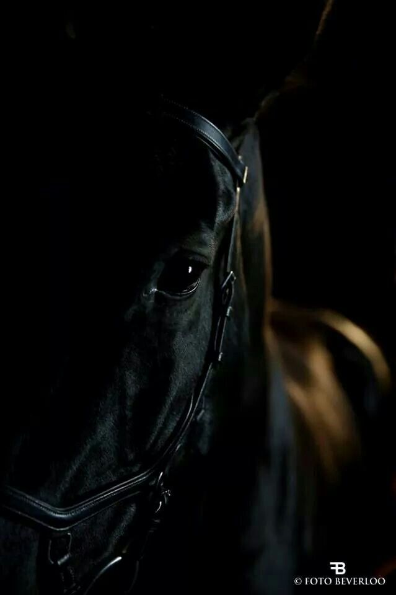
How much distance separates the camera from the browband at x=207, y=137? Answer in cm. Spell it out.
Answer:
Eighty-four centimetres
